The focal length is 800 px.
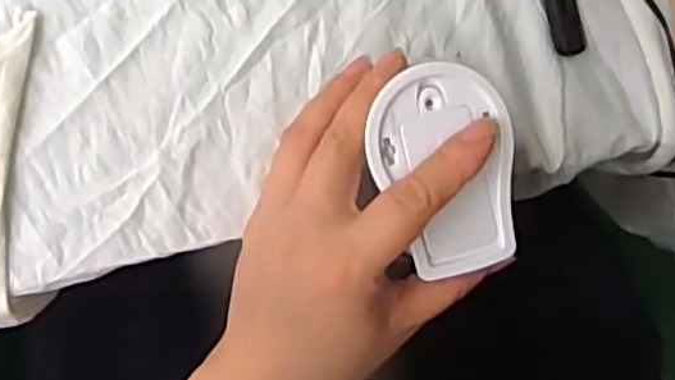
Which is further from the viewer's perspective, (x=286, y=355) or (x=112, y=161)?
(x=112, y=161)

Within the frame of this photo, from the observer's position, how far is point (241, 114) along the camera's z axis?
0.370 m

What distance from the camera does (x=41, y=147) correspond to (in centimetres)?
35.8

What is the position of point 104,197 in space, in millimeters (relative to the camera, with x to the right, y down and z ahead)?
(-105, 3, 363)

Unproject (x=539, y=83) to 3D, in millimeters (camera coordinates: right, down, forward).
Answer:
(99, -52, 384)

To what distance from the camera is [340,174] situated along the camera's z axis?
0.325m

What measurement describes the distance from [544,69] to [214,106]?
160mm

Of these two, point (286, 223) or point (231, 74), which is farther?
point (231, 74)

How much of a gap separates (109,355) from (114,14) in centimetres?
26.3

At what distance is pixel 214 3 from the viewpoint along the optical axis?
0.367 m

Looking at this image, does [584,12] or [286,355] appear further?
[584,12]

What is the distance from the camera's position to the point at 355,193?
33.0cm

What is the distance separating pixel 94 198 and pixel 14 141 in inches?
1.67

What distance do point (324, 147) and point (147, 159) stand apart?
9.0cm

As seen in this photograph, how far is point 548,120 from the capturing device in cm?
38.5

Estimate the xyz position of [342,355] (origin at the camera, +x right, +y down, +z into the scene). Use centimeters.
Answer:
(0.2, 6.7, 32.7)

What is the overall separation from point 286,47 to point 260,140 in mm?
45

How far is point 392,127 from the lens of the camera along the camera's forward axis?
0.327 meters

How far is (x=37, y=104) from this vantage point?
0.359 m

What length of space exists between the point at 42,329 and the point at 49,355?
0.017 meters

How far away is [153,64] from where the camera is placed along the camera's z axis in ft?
1.197
